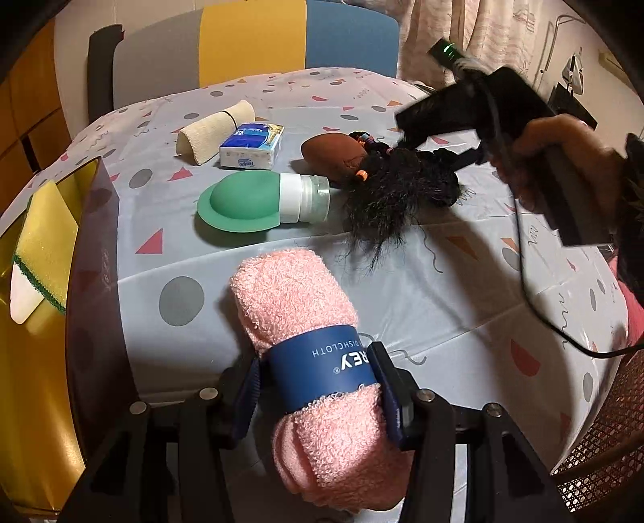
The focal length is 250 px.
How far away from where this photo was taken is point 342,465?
64 mm

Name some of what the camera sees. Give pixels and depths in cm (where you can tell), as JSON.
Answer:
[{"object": "dark-walled yellow box", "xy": [93, 282]}, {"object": "tissue pack", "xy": [252, 145], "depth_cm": 20.0}, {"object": "green silicone bottle", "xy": [250, 201], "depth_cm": 14.7}, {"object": "beige cloth roll", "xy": [213, 135], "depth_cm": 21.4}, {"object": "yellow sponge", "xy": [44, 246]}, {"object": "patterned tablecloth", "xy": [463, 306], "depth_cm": 15.2}]

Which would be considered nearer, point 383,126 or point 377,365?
point 377,365

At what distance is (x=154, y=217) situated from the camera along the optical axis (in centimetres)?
17.0

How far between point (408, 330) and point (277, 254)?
3.39 inches

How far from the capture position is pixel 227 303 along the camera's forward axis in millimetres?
134

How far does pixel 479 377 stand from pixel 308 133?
32.3 cm

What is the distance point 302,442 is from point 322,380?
0.024 meters

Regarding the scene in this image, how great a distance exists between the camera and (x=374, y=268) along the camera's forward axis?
162 millimetres

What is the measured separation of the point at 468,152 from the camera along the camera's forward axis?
0.721 ft

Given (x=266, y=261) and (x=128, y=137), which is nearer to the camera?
(x=266, y=261)

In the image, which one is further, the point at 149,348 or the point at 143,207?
the point at 143,207

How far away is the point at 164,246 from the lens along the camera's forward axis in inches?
6.03

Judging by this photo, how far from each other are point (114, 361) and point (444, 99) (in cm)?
27.1

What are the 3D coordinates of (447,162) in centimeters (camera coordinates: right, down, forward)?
(13.4, -12.1, 20.6)

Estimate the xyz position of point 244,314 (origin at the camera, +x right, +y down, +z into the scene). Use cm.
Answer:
(-3.3, 1.5, 11.0)

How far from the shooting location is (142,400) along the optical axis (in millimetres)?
94

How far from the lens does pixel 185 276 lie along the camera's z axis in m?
0.141
